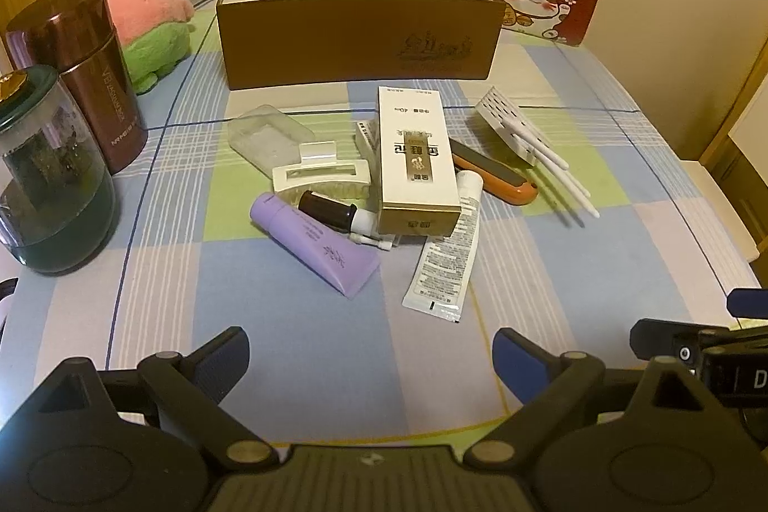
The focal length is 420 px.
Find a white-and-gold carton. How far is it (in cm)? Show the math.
Location: (416, 156)
Edge pixels: (380, 161), (452, 161)
Size in pixels = 452 - 380 = 72 px
Actual size: about 5.8 cm
Distance = focal length * actual size / size in pixels = 420 * 5.8 / 72 = 33.8 cm
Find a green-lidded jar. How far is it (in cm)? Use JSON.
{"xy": [37, 172], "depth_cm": 22.5}
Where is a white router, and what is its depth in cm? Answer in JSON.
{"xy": [517, 133], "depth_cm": 37.1}
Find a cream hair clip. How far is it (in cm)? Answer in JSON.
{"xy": [322, 175], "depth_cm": 35.7}
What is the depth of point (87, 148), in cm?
27.2
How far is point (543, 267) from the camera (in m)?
0.34
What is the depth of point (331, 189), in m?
0.36
